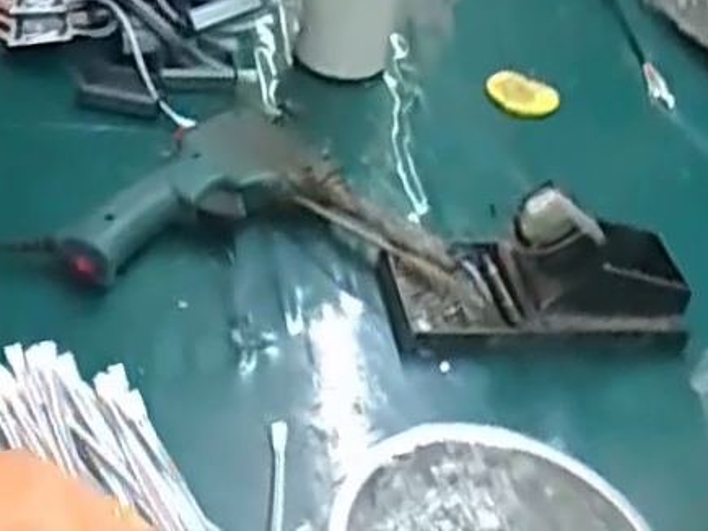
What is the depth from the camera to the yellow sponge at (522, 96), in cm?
69.7
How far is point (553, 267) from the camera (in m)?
0.481
